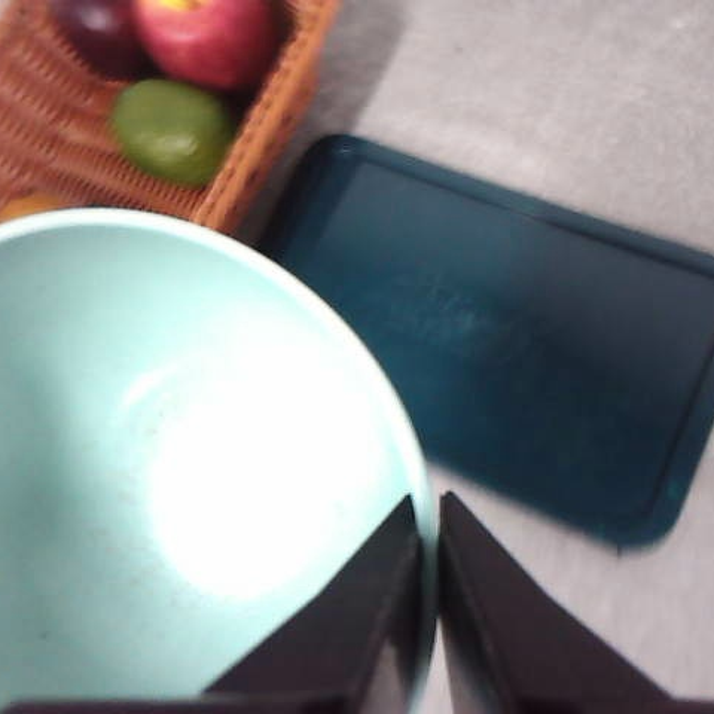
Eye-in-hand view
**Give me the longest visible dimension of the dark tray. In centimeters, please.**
~26.5cm

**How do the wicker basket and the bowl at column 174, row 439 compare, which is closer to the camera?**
the bowl

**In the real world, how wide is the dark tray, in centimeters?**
~15.3cm

